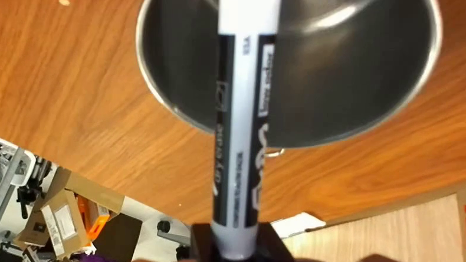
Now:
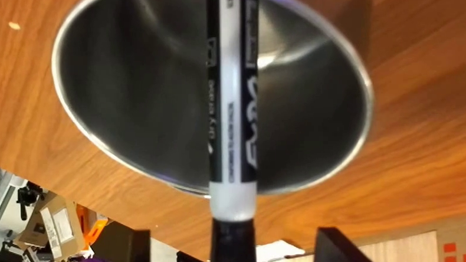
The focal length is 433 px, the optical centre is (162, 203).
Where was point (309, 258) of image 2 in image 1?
[330, 229]
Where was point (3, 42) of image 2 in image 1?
[50, 19]
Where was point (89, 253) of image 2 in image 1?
[92, 249]
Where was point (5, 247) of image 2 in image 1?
[3, 248]
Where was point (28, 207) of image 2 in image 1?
[28, 206]
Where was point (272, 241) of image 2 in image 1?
[295, 214]
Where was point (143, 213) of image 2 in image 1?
[168, 191]
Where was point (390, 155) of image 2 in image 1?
[418, 117]
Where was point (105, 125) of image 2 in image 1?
[169, 85]
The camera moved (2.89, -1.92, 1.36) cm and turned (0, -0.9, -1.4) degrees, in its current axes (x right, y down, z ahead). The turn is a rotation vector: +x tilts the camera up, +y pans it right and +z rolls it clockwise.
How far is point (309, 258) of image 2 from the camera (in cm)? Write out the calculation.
In image 1: (330, 229)
Lens distortion: small
Without the rotation = (330, 229) rotated by (0, 0.9, 1.4) degrees = (337, 233)
Shift in x = 337 - 309 = 28 px
Pixels from centre = 337 - 162 = 175 px
Depth = (focal length * move right - pixels from centre * move ahead) / shift = (433 * 2.89 - 175 * 1.36) / 28 = (1251.37 - 238) / 28 = 1013.37 / 28 = 36.2 cm
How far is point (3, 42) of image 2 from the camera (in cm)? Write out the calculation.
In image 1: (50, 19)
Lens distortion: small
Without the rotation = (50, 19) rotated by (0, 0.9, 1.4) degrees = (62, 17)
Shift in x = 62 - 3 = 59 px
Pixels from centre = 62 - 162 = -100 px
Depth = (focal length * move right - pixels from centre * move ahead) / shift = (433 * 2.89 - (-100) * 1.36) / 59 = (1251.37 - (-136)) / 59 = 1387.37 / 59 = 23.5 cm
